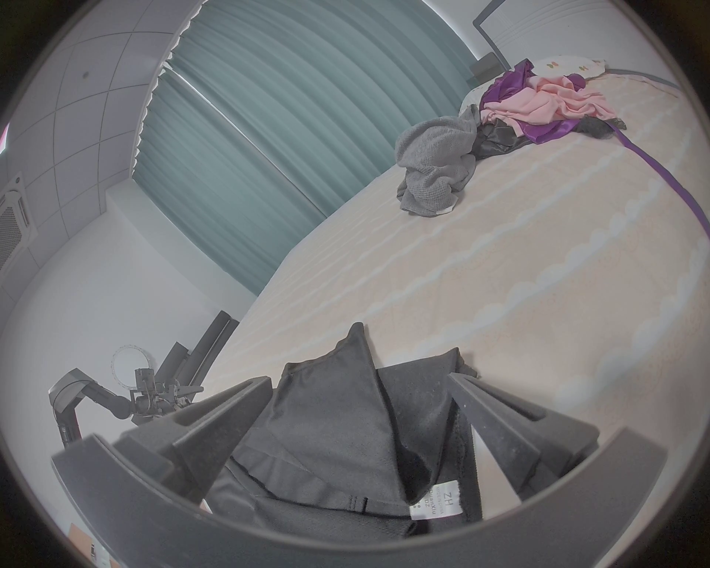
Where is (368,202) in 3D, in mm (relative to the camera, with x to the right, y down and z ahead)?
(53, -299, 680)

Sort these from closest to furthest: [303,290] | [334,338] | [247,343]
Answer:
[334,338] → [303,290] → [247,343]

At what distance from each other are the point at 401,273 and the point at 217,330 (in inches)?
97.23

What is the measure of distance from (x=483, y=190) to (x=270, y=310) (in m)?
0.64

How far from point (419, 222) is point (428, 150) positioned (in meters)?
0.12

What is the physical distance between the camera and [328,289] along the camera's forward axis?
1.221ft

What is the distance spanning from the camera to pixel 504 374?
91mm

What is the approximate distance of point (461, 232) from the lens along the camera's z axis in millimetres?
206

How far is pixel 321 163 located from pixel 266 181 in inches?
21.78

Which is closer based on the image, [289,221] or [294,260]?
[294,260]

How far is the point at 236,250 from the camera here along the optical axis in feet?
6.78

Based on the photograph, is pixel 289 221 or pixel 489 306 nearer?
pixel 489 306

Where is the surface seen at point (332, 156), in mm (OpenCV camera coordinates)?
(-164, -966, 1294)

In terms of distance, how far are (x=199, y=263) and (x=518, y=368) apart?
111.65 inches

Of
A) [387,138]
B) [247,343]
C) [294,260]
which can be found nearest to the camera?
[247,343]

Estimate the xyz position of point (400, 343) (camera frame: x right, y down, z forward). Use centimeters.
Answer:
(4.1, 5.4, 16.7)

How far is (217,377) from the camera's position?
566 mm

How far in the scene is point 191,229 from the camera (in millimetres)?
1883

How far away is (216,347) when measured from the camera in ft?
6.07

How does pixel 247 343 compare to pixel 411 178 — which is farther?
pixel 247 343

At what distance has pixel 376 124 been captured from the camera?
3.636ft

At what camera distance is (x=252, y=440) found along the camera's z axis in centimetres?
18.6

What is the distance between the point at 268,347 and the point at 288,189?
152.7cm
